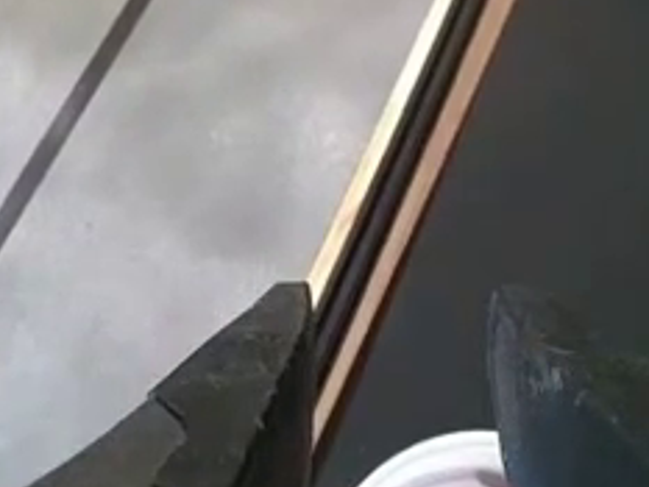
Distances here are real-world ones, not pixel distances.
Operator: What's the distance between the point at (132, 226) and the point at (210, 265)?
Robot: ~23 centimetres
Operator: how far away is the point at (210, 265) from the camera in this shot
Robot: Somewhere near 177 centimetres.
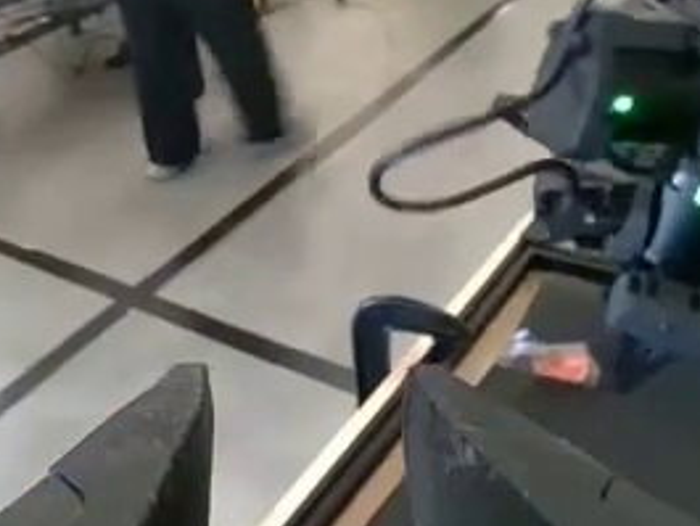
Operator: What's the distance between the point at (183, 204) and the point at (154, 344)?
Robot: ~72 centimetres
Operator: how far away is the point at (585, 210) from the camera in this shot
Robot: Somewhere near 50 centimetres.
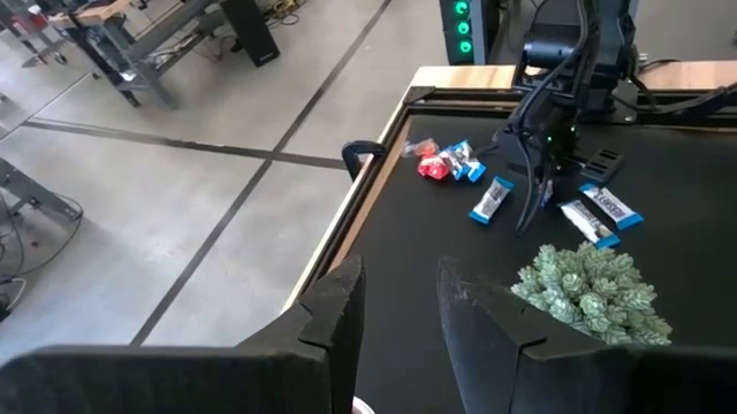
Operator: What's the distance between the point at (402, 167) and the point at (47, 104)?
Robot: ~537 centimetres
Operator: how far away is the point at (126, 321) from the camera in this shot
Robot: Somewhere near 190 centimetres.
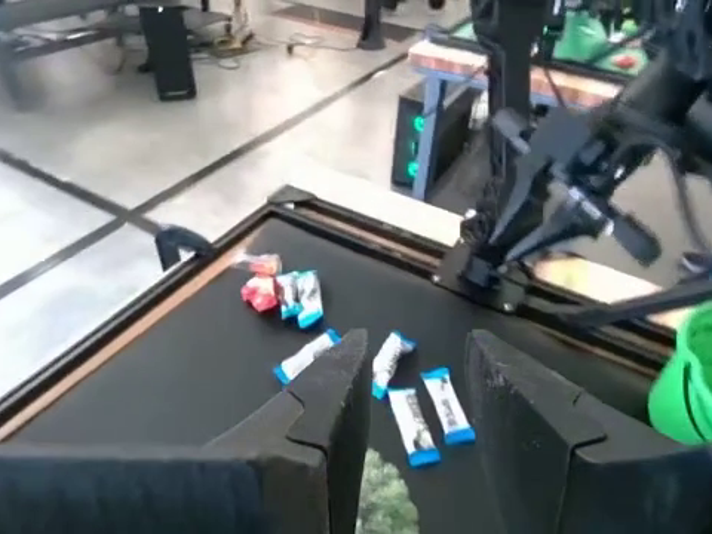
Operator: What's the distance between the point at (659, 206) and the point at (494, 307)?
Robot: ~235 centimetres
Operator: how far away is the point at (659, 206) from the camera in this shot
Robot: Somewhere near 249 centimetres.
